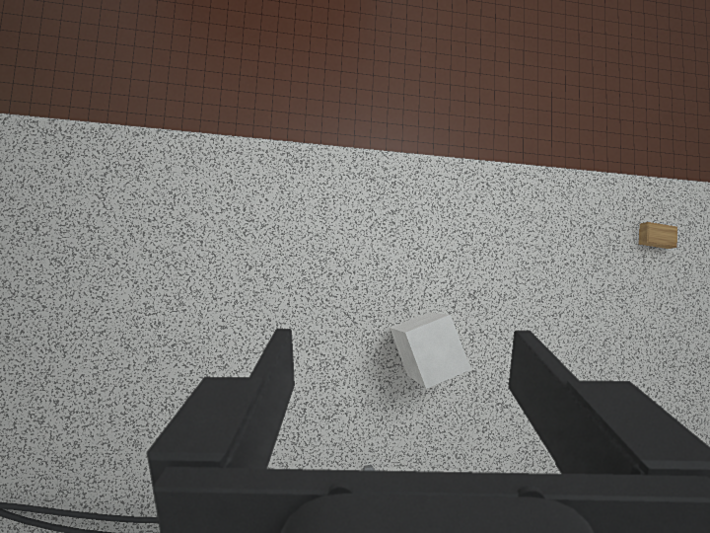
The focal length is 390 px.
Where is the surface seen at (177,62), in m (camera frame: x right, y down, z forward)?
(-0.561, -0.641, 1.224)

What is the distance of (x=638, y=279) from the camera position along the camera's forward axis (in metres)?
0.44

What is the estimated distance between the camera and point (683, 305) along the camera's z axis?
0.45 m

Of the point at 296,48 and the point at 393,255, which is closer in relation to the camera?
the point at 393,255

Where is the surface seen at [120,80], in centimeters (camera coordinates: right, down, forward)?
(-72.1, -57.2, 119.7)

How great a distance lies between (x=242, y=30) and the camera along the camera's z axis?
1.26 metres

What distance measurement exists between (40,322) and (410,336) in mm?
338

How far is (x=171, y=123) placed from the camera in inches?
47.45

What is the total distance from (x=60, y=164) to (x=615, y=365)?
608mm

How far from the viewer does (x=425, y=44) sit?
1.34m

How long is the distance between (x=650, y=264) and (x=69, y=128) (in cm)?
63.2

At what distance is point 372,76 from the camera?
4.286ft

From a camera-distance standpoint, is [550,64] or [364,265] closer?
[364,265]

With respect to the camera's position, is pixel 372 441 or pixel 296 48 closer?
pixel 372 441

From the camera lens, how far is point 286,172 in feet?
1.31

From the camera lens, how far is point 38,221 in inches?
14.35

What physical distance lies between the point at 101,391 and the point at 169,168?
0.721 ft

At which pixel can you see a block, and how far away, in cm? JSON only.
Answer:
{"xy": [430, 348], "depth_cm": 34.0}
